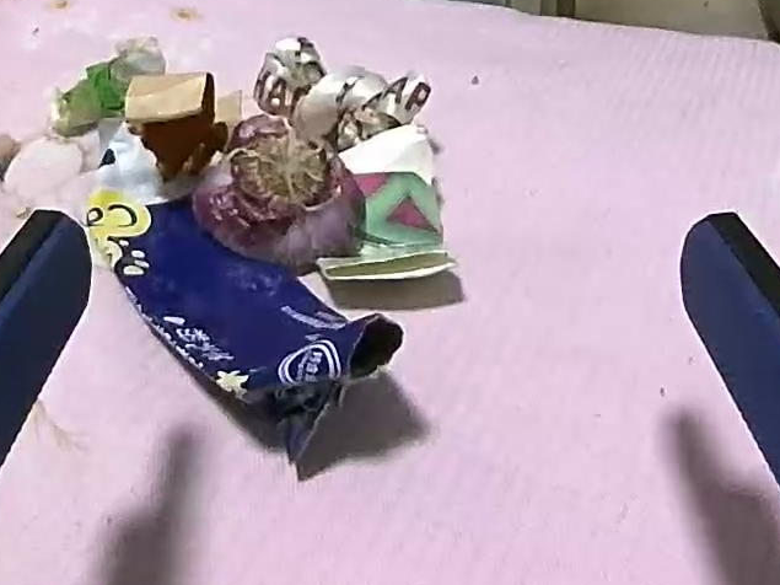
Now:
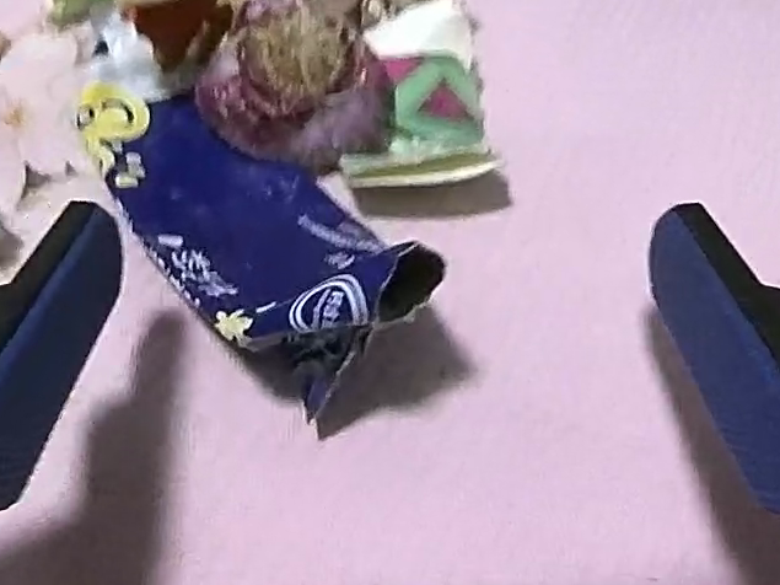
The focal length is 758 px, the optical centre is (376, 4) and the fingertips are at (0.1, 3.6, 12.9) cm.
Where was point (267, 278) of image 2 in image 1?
[255, 349]
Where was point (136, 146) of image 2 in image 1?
[140, 243]
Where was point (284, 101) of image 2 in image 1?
[270, 209]
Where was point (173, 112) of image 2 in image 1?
[171, 215]
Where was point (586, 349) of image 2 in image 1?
[532, 414]
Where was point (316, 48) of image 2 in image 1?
[299, 165]
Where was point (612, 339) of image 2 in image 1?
[555, 406]
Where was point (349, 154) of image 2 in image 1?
[325, 256]
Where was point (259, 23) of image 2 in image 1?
[250, 143]
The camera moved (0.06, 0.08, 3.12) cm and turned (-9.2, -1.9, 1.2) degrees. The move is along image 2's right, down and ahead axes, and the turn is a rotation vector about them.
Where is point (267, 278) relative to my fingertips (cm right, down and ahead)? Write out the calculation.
In image 1: (255, 349)
Lens distortion: too large to triangulate
Depth by eye ≈ 12.3 cm
Right of the camera ≈ -1.9 cm
Down from the camera ≈ 4.7 cm
From the fingertips = (right, down, depth) - fingertips = (-1.9, 4.7, 12.3) - (0.1, 3.6, 12.9) = (-2.0, 1.1, -0.6) cm
Between the fingers? yes
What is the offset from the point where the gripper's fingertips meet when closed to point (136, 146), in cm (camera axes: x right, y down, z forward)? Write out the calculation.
In image 1: (140, 243)
Lens distortion: too large to triangulate
Depth by eye ≈ 17.5 cm
Right of the camera ≈ -5.8 cm
Down from the camera ≈ 3.4 cm
From the fingertips = (right, down, depth) - fingertips = (-5.8, 3.4, 17.5) - (0.1, 3.6, 12.9) = (-5.9, -0.2, 4.6) cm
Between the fingers? no
